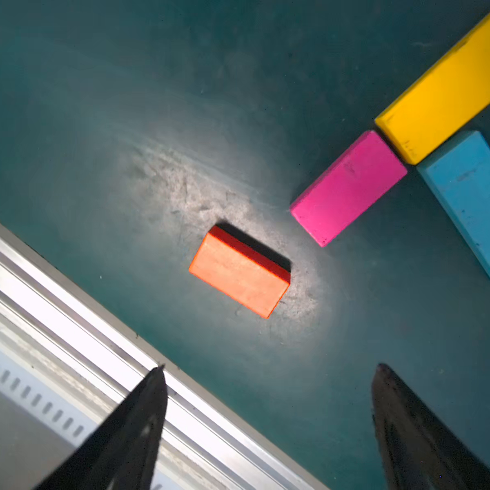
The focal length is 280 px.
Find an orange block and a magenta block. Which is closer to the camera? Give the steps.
Orange block: pixel (226, 262), depth ≈ 17.3 cm
Magenta block: pixel (365, 172), depth ≈ 15.0 cm
Compare the depths: 15.0 < 17.3
Answer: magenta block
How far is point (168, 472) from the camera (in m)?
0.235
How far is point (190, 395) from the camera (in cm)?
22.1
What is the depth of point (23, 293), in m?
0.217
